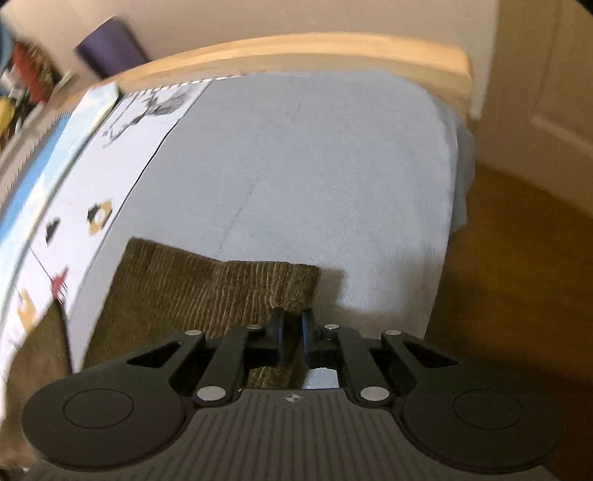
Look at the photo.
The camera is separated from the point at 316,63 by 13.8 inches.
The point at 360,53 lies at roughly 12.2 inches from the camera.
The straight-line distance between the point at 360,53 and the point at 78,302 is 20.3 inches.
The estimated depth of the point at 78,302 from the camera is 11.1 inches.
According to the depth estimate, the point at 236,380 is 2.5 inches from the camera.
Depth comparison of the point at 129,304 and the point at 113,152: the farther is the point at 113,152.
